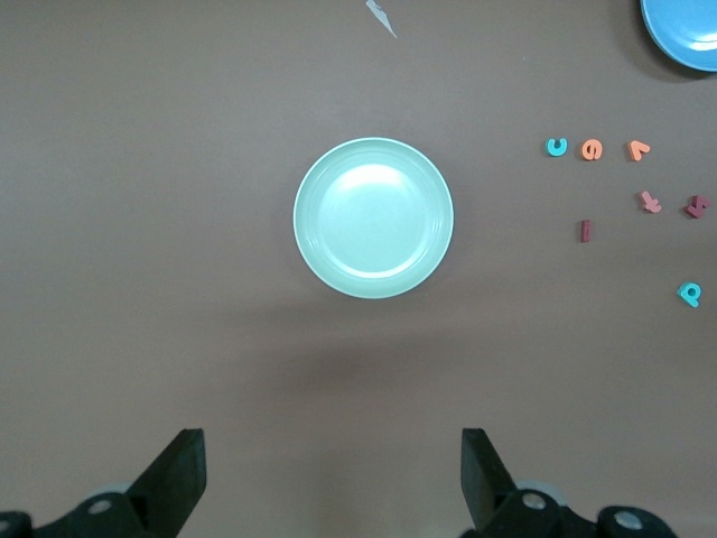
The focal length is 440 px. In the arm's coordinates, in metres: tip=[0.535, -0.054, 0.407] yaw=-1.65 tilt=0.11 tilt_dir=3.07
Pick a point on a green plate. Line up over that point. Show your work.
Green plate: at (374, 206)
Spot straight below the gripper: (353, 261)
Gap right in the picture ~ 0.029 m
Gap up in the picture ~ 0.068 m
Picture right, in the arm's axes = (cos(yaw), sin(yaw)) = (cos(-1.65), sin(-1.65)) = (-0.079, -0.997)
Picture up, in the arm's axes = (-sin(yaw), cos(yaw)) = (0.997, -0.079)
Move = gap right * picture right + gap up * picture up = 0.029 * (-0.079, -0.997) + 0.068 * (0.997, -0.079) = (0.066, -0.034) m
Target = tip + move = (0.535, -0.054) + (0.066, -0.034) = (0.601, -0.088) m
Length of the move = sqrt(0.066**2 + (-0.034)**2) = 0.074 m
Lined up to begin with (within 0.02 m)? 0.074 >= 0.02, so no
